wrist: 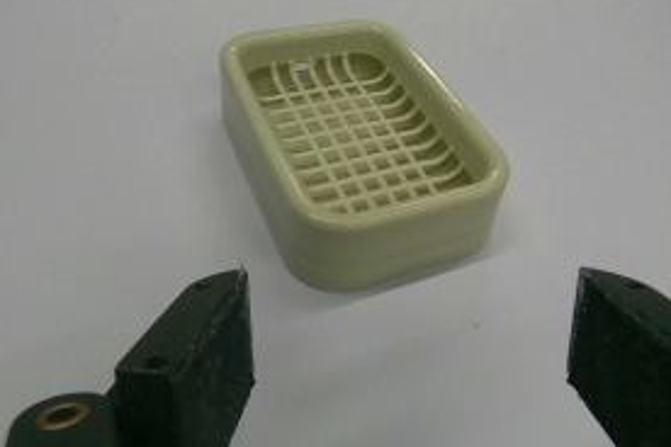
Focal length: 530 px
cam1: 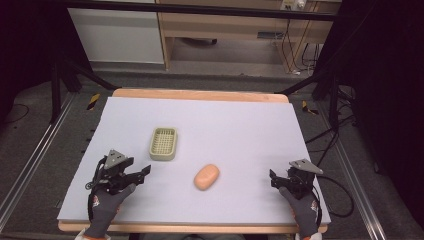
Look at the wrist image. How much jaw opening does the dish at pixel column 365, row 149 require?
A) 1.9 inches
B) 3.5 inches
B
